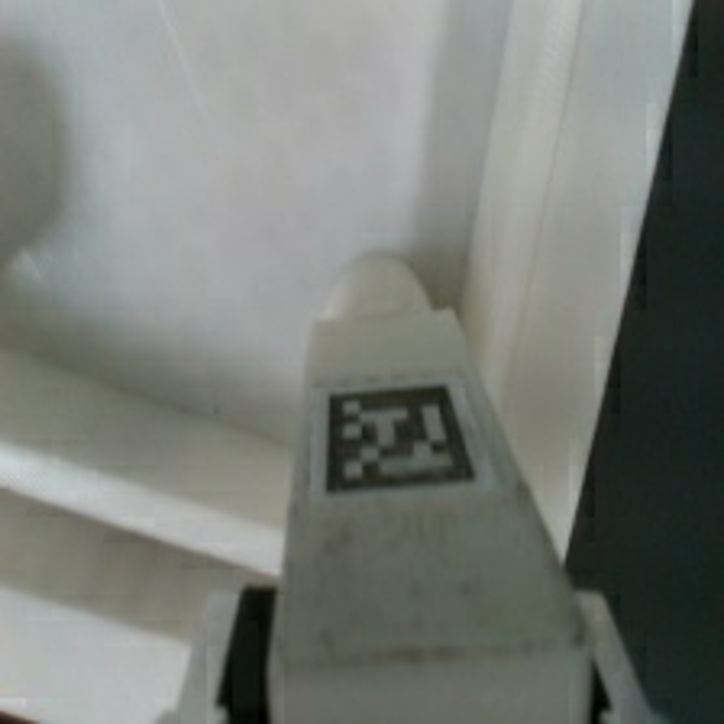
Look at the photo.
> Is the spot at pixel (683, 528) more remote from the camera than the spot at pixel (547, 334)?
Yes
> Tell me how far it is between the tray at (195, 260) and the spot at pixel (282, 308). In centimeters, please.
2 cm
> Along the viewing direction, how far away is the tray at (195, 260) (centimeters)?
13 cm
> Looking at this photo, what's the depth of the spot at pixel (282, 30) (centimeters)?
12 cm
> The spot at pixel (683, 528) to the spot at pixel (282, 30), how far (centimeters)?
14 cm
